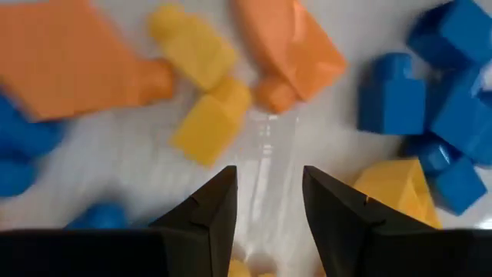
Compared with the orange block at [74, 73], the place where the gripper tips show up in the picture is lower.
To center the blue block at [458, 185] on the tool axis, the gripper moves 151 mm to the right and 44 mm down.
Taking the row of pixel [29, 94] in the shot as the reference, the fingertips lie below it.
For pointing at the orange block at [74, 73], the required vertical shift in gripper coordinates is up.
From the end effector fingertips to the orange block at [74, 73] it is 128 mm.
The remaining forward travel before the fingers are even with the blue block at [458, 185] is 68 mm.
